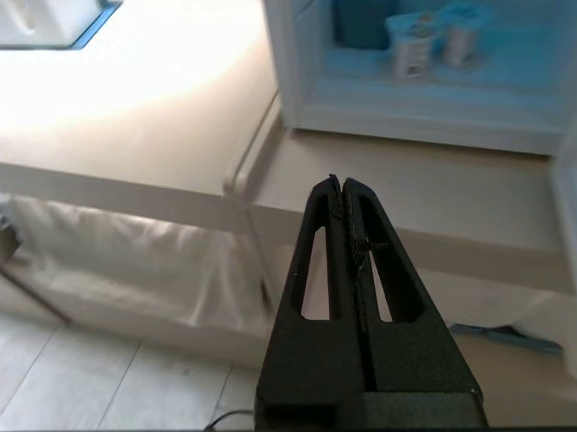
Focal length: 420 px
distance from camera to the cups at pixel (x=418, y=42)? Reply in plain English.
Roughly 521 mm.

What is the depth value of the spot at (x=461, y=124)? Reply in plain English.
It's about 507 mm away.

Now determine: the fridge at pixel (x=283, y=64) or the spot at (x=104, y=0), which is farther from the camera? Reply in plain English.
The spot at (x=104, y=0) is the farther one.

between the spot at (x=394, y=61) and the spot at (x=104, y=136) which is further from camera
Reply in plain English.
The more distant is the spot at (x=104, y=136).

Estimate the distance that separates the fridge at pixel (x=283, y=64) and the cups at pixel (x=418, y=42). Reply in plain English.
Approximately 174 mm.

From the camera, how far is the spot at (x=27, y=318)? Reply in plain English.
The camera is 1530 mm from the spot at (x=27, y=318).

How far away does the spot at (x=128, y=109) sit from the point where this was shot? Reply in plain English.
688 mm.

